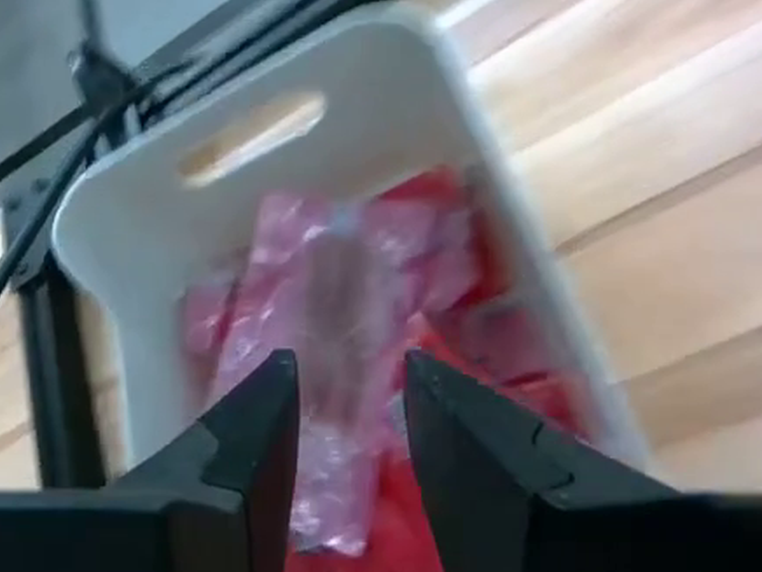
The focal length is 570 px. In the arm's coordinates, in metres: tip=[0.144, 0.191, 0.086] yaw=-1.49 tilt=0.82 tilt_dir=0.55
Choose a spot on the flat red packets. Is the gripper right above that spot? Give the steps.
Flat red packets: pixel (453, 305)
Spot straight below the gripper: (456, 422)
Gap right in the image ≈ 0.005 m
Gap up in the image ≈ 0.037 m
Image right, in the arm's axes = (cos(yaw), sin(yaw)) = (cos(-1.49), sin(-1.49)) = (0.081, -0.997)
Image up, in the arm's axes = (-sin(yaw), cos(yaw)) = (0.997, 0.081)
Move = gap right × image right + gap up × image up = 0.005 × (0.081, -0.997) + 0.037 × (0.997, 0.081) = (0.037, -0.002) m
Goal = tip + move = (0.144, 0.191) + (0.037, -0.002) = (0.181, 0.189) m
Distance to move = √(0.037² + (-0.002)²) = 0.037 m
Lined up (within 0.02 m)? 0.037 ≥ 0.02, so no
